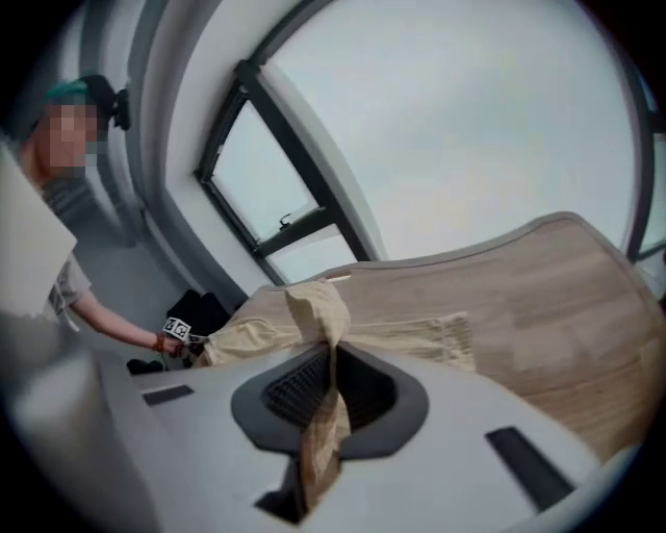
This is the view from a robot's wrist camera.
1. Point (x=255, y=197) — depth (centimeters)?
around 98 centimetres
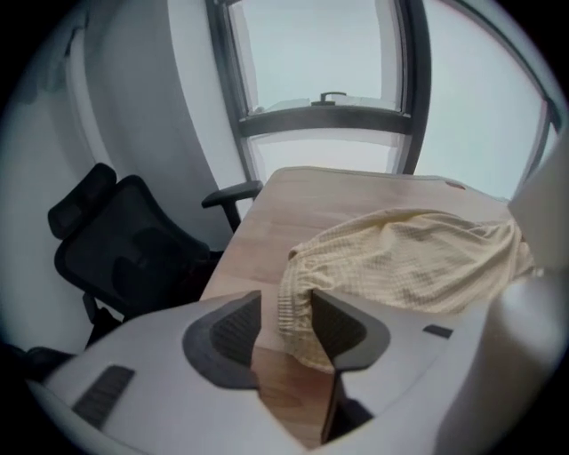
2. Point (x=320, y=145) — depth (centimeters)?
around 65 centimetres
